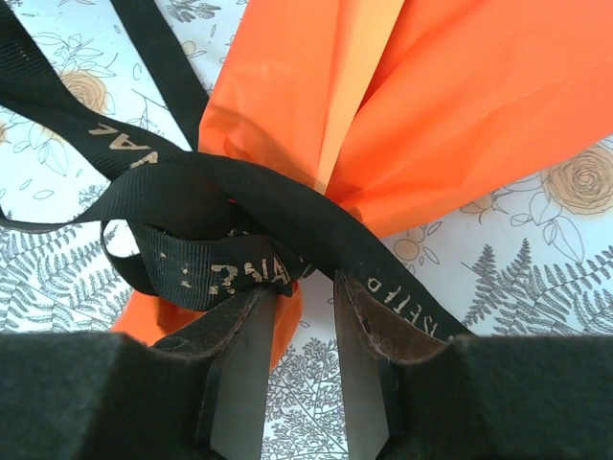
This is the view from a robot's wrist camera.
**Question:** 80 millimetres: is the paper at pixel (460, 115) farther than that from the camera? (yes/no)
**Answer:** yes

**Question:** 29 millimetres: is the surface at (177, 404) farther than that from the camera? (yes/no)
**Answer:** yes

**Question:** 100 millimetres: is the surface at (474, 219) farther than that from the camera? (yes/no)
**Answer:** yes

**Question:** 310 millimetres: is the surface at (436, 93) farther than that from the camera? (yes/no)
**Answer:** no

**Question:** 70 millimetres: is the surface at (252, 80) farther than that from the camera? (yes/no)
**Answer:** yes

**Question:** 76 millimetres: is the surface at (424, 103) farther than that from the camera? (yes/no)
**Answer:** yes

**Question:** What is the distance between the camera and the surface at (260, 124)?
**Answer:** roughly 153 millimetres

